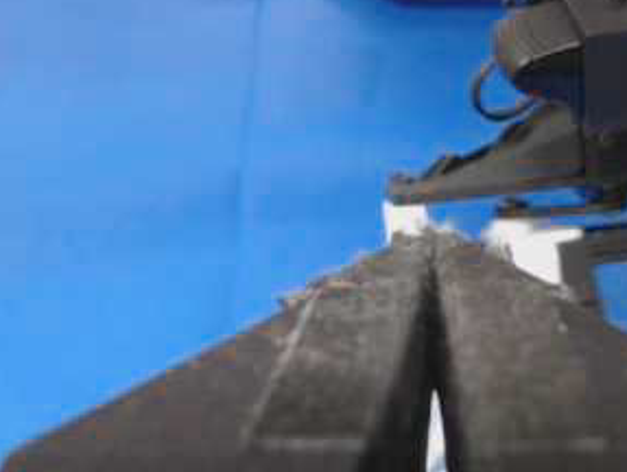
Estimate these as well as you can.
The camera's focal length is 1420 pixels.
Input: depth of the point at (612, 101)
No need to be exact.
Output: 372 millimetres
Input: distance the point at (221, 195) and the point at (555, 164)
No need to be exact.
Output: 229 millimetres
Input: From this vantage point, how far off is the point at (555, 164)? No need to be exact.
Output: 416 millimetres
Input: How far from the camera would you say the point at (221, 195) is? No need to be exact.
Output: 616 millimetres
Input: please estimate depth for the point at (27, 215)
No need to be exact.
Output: 614 millimetres
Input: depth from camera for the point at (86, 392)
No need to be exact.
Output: 528 millimetres
